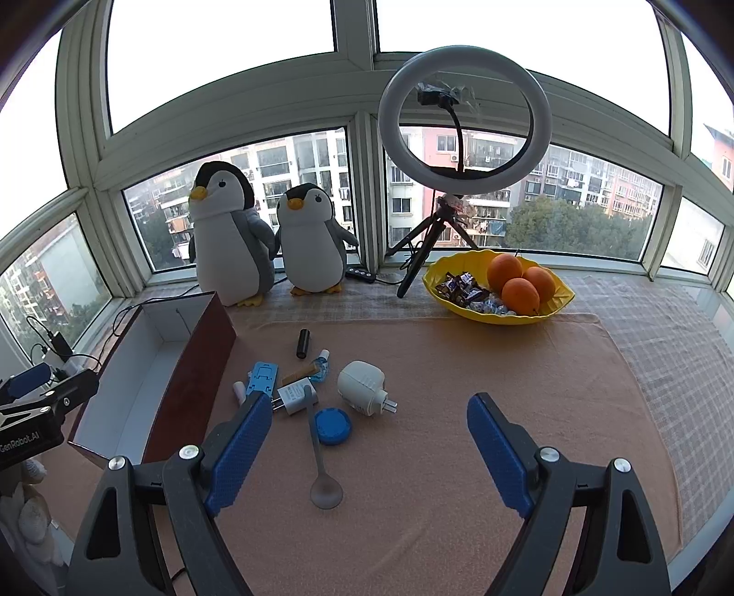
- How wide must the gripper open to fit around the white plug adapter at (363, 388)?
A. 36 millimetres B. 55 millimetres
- B
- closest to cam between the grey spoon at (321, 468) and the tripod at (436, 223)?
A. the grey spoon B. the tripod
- A
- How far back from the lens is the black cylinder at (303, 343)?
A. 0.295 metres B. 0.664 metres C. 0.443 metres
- C
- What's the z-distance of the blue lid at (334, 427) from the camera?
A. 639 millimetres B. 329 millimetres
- B
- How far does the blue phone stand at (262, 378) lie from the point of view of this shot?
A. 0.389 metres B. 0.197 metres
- A
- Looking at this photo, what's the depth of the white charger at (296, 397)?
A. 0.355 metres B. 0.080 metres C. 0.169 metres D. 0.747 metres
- A
